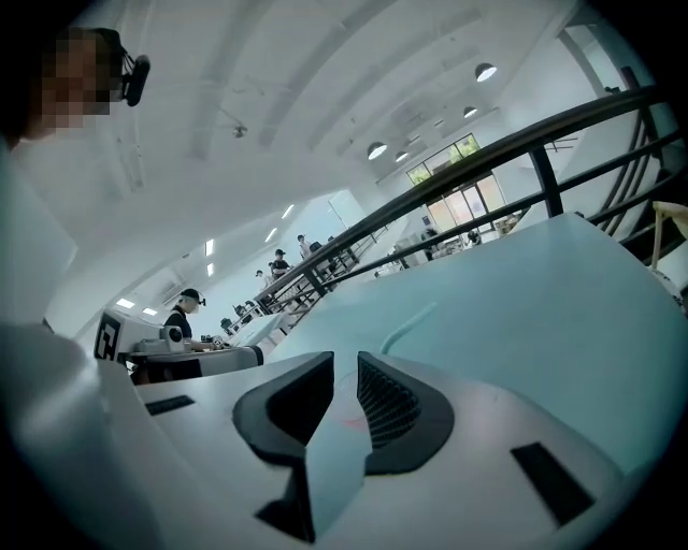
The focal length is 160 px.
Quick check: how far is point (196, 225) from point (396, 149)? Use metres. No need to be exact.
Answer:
Close to 6.81m.
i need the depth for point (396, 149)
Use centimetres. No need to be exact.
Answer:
It's about 525cm away.
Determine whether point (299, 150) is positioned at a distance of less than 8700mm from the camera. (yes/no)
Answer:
Yes.
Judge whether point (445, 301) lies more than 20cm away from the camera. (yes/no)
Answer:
Yes.
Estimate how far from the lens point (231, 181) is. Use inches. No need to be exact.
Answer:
Around 97in.
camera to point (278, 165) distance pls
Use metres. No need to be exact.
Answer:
Around 3.30m.
